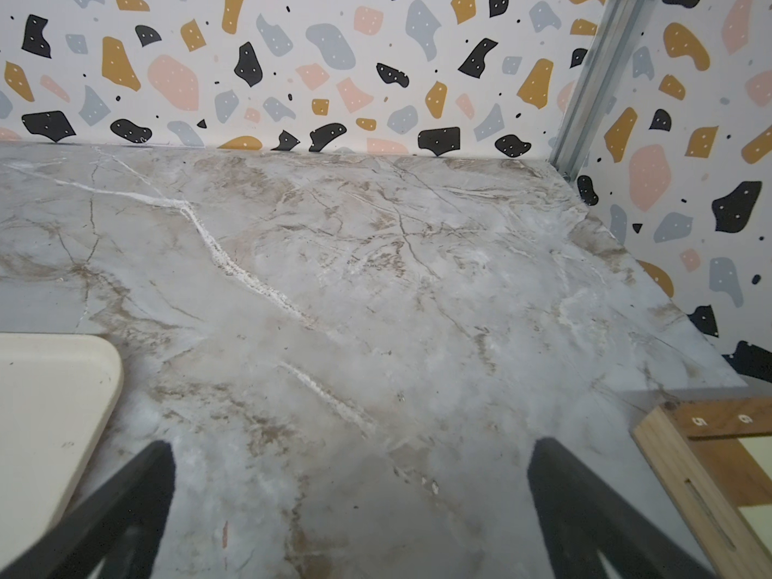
L/R offset from the gripper to the wooden chessboard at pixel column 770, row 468 (cm; count left as positive) = -18.4
fingers to the wooden chessboard forward along the gripper's axis (cm) = 4.4
